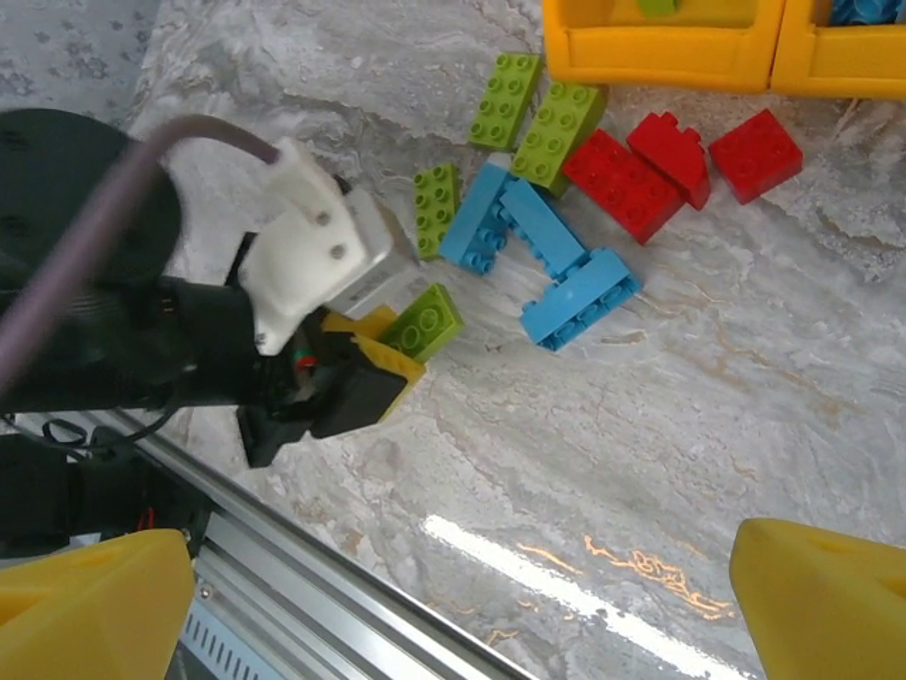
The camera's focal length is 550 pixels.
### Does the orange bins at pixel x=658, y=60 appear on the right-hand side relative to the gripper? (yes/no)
yes

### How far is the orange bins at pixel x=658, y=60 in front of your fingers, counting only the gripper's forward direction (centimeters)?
It's 25.0 cm.

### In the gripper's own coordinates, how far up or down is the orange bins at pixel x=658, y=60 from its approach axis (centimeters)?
You'd move 8.2 cm up.

